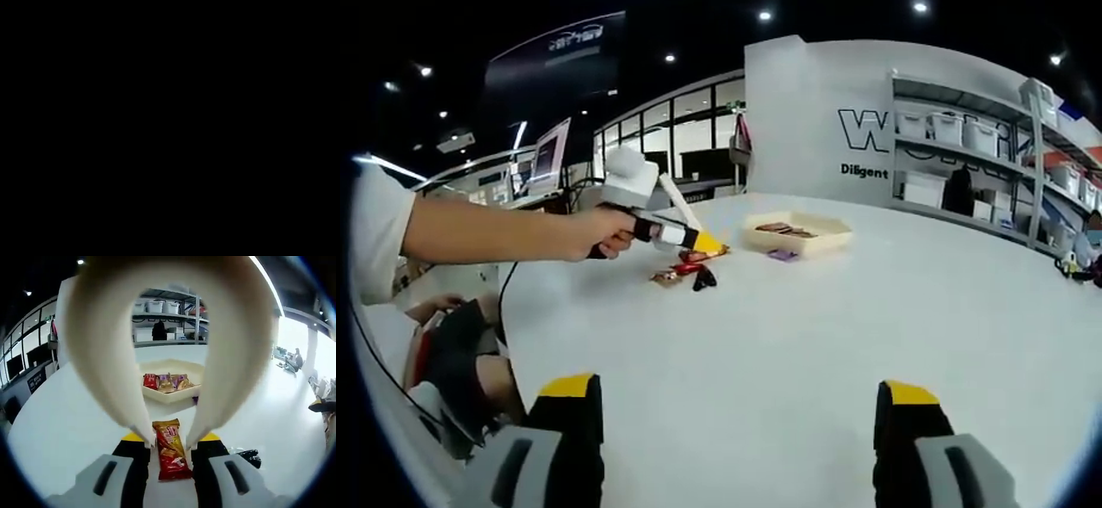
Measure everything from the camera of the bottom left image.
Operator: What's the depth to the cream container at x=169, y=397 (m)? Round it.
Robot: 0.18 meters
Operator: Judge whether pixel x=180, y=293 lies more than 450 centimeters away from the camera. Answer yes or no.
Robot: no
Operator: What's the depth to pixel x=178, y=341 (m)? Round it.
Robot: 2.21 meters
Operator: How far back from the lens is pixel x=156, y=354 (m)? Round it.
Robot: 0.59 meters
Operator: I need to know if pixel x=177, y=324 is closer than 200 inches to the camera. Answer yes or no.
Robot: yes
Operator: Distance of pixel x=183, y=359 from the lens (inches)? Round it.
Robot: 20 inches
